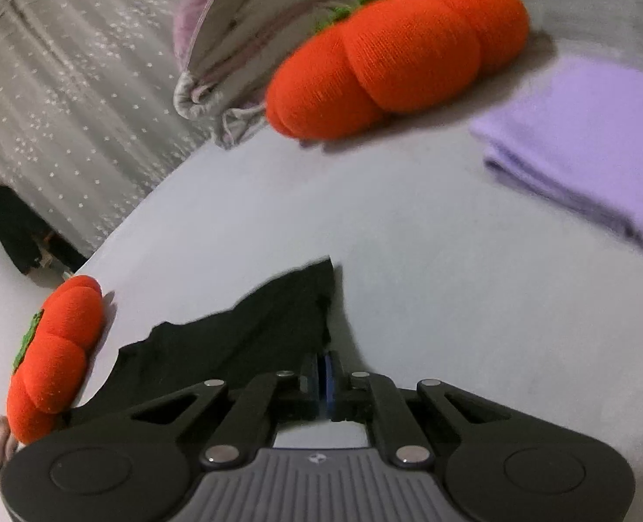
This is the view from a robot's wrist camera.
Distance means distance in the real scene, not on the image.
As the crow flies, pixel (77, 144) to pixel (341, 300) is 2.563 meters.
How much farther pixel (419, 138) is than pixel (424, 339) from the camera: 0.130 meters.
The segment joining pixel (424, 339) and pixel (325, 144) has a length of 0.320 meters.
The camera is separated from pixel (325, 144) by 0.408 meters.
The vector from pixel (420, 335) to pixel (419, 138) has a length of 0.207 meters.
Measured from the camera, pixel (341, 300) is 0.208 meters away.
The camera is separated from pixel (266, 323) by 0.224 meters.
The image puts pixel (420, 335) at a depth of 0.160 meters.
